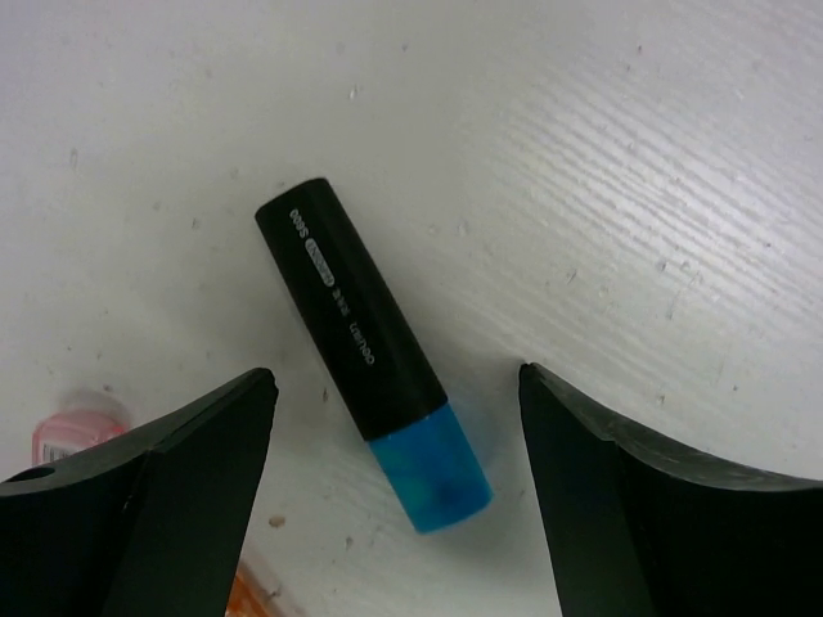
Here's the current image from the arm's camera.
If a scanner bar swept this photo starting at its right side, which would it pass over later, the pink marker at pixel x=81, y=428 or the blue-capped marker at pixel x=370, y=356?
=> the pink marker
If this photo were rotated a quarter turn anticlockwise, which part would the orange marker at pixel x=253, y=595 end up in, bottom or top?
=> bottom
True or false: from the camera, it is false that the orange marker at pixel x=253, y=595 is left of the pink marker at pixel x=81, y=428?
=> true
